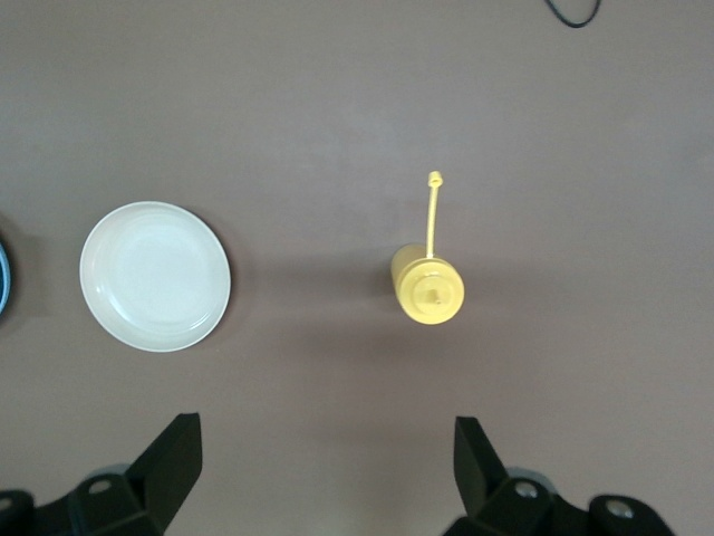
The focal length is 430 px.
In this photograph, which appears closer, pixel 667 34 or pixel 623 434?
pixel 667 34

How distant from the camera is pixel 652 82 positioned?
526mm

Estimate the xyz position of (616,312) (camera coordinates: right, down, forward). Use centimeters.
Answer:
(34.4, 5.7, 57.4)

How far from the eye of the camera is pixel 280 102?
1.778ft

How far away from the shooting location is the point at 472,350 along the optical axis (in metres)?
0.59

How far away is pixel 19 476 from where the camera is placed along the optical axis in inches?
25.08

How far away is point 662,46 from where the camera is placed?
20.46 inches

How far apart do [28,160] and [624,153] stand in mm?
770

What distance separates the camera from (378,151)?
1.798 feet

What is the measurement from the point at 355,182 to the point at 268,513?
1.632 feet

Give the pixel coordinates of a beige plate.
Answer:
(156,276)

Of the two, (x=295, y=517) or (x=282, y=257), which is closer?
(x=282, y=257)

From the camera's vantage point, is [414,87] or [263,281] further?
[263,281]

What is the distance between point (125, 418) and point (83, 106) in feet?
1.41

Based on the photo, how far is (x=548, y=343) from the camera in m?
0.58

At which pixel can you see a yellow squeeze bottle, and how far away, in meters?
(430, 290), 0.406 meters

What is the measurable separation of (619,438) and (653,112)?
1.441 feet

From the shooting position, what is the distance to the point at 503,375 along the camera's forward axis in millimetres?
592

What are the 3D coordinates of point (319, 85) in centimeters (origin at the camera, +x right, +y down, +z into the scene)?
(-5.0, -23.0, 53.7)
